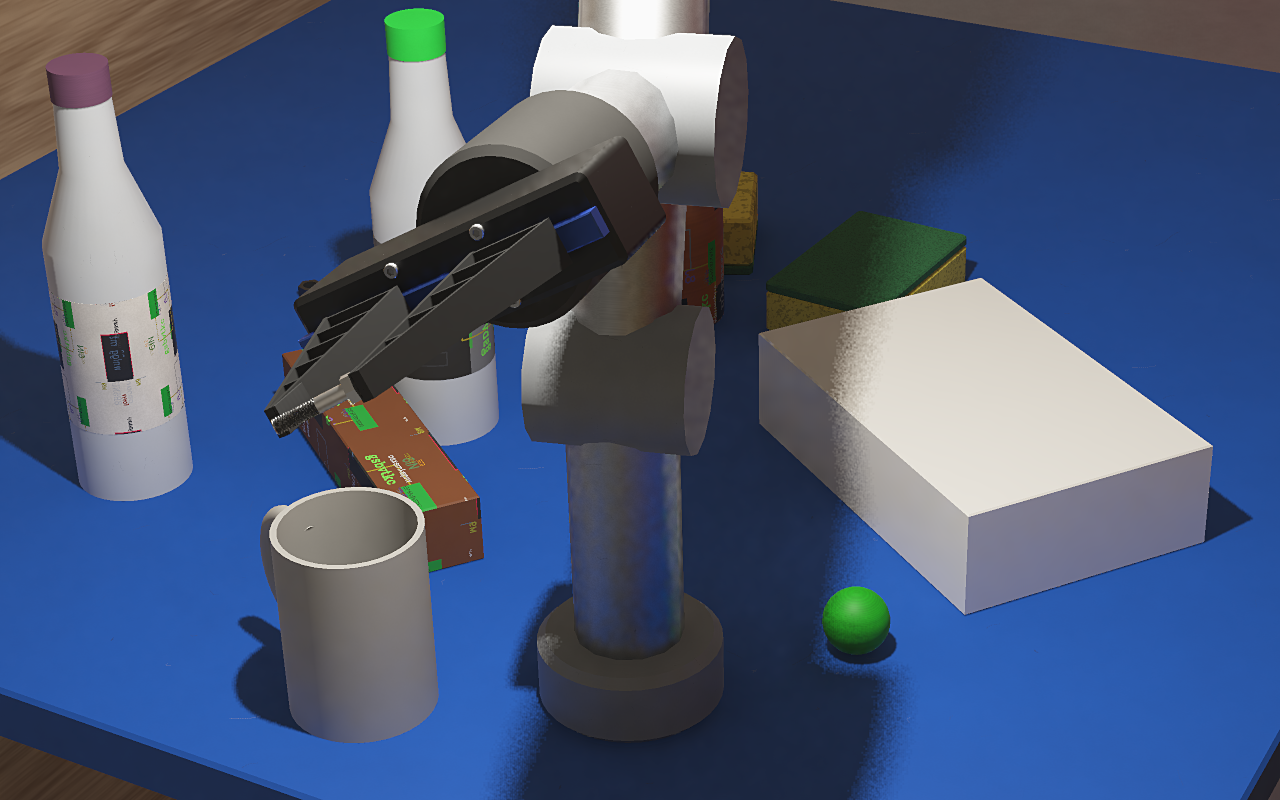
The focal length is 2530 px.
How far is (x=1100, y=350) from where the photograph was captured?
1436 mm

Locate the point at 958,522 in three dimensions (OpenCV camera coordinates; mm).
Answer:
(149, 57, 1189)

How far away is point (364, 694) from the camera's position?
3.672ft

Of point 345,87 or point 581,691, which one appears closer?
point 581,691

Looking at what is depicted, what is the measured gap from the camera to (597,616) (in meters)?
1.115

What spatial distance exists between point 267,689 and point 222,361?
0.332 m

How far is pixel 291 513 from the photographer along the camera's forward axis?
113.2 centimetres

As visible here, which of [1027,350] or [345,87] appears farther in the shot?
[345,87]

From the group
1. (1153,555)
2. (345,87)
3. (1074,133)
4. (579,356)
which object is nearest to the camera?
(579,356)

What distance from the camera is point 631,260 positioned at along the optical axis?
1.046 meters

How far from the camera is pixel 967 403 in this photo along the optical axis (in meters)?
1.271

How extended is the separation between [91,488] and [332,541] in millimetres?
226

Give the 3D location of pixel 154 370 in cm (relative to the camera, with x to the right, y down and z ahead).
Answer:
(-24.8, -1.5, 129.4)

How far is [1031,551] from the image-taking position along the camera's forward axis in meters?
1.206

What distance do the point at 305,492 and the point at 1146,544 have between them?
0.431 m

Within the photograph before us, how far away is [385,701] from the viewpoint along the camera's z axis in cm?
112.4

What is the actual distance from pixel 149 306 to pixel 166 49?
0.580m

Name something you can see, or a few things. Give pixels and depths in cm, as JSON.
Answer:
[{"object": "box", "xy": [982, 443], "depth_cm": 123.6}, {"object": "sponge", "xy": [864, 268], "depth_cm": 146.4}]
